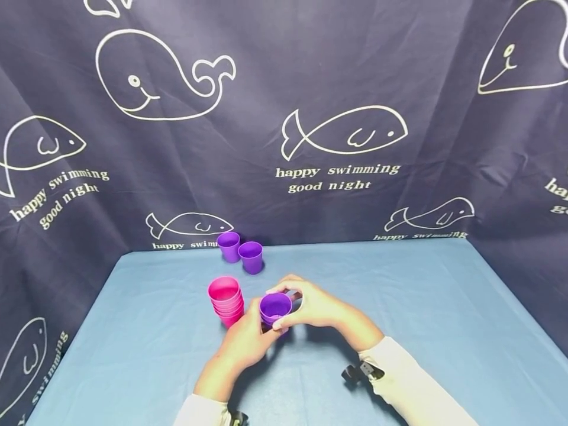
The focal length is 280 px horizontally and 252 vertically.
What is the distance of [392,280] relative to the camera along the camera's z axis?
696 millimetres

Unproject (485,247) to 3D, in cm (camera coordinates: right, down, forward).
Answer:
(51.4, 9.8, 74.6)

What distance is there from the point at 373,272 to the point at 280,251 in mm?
253

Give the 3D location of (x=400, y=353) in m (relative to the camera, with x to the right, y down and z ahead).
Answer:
(0.183, 0.245, 0.450)

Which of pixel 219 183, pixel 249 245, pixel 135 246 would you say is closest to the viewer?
pixel 219 183

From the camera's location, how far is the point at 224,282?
53.0cm

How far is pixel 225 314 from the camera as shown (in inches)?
21.12

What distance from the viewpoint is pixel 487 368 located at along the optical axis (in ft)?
1.757

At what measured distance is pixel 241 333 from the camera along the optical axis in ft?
1.560

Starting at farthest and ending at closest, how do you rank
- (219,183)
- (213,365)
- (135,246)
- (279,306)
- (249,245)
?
(135,246) → (249,245) → (219,183) → (279,306) → (213,365)

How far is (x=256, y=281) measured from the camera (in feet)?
2.336

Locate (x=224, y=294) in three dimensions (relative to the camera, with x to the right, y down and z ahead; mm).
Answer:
(-114, 173, 525)

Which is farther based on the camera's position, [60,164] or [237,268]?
[237,268]

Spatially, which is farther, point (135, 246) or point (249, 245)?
point (135, 246)

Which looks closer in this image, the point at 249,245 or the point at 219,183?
the point at 219,183

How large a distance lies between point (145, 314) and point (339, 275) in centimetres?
48.3

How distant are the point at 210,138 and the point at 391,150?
0.355 meters

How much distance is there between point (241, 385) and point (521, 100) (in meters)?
0.803

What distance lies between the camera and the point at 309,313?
501 mm

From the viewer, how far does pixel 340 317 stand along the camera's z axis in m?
0.488

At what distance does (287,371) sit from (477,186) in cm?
62.9

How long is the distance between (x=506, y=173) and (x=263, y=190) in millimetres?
532

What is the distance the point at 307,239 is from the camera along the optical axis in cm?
79.5
